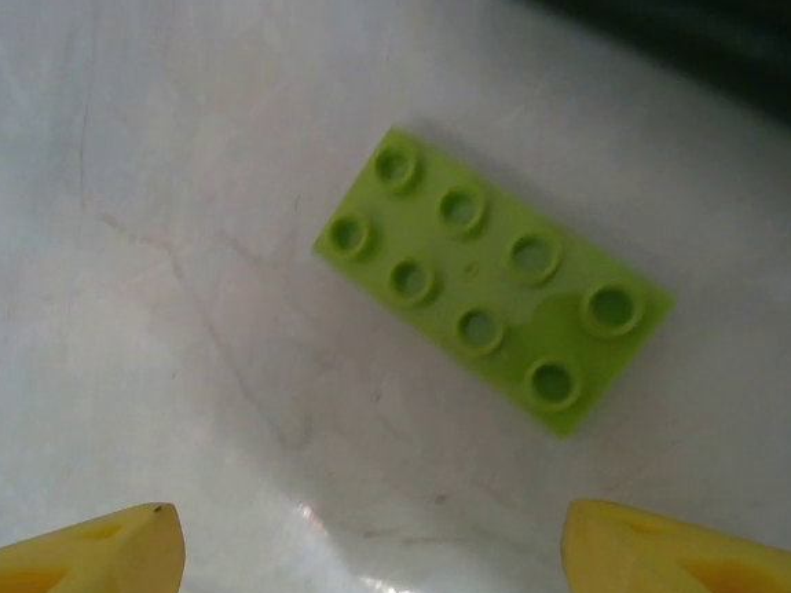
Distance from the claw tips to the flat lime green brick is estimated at 5.0 centimeters.
